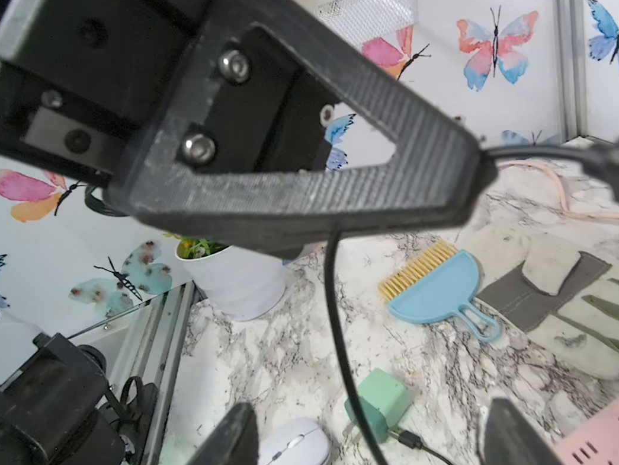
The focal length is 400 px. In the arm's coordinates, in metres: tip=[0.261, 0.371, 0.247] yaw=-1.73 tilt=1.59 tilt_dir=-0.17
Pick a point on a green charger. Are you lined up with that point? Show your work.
Green charger: at (377, 403)
Spot straight below the gripper: (362, 426)
Gap right in the picture ≈ -0.043 m (measured in the arm's xy plane; from this camera angle, the point appears right of the landing spot)
Gap up in the picture ≈ 0.179 m
Picture right, in the arm's axes = (cos(yaw), sin(yaw)) = (cos(-1.73), sin(-1.73)) = (-0.159, -0.987)
Picture up, in the arm's axes = (-sin(yaw), cos(yaw)) = (0.987, -0.159)
Move = gap right × picture right + gap up × picture up = -0.043 × (-0.159, -0.987) + 0.179 × (0.987, -0.159) = (0.184, 0.014) m
New position = tip + move = (0.261, 0.371) + (0.184, 0.014) = (0.445, 0.385) m
Length of the move = √(0.184² + 0.014²) = 0.185 m
Lined up (within 0.02 m)? 0.185 ≥ 0.02, so no
